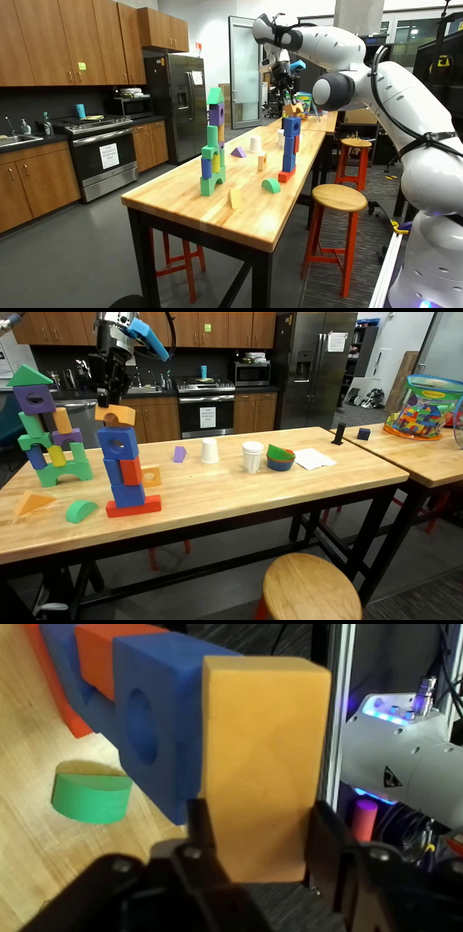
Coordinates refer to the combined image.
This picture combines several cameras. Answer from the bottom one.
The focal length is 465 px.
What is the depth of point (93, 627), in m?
0.290
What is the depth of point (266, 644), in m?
1.709
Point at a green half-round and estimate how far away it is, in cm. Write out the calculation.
Location: (93, 800)
Endpoints: (52, 797), (128, 800)
Span in pixels = sqrt((128 - 52)^2 + (800 - 797)^2) = 76 px
Real span: about 7.7 cm
Distance from the camera = focal length * real span / span in pixels = 465 * 7.7 / 76 = 47.1 cm
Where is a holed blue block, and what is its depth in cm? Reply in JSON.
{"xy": [174, 716], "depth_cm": 19.5}
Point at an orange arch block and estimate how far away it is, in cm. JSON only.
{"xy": [266, 752], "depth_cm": 16.5}
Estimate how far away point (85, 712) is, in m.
0.342
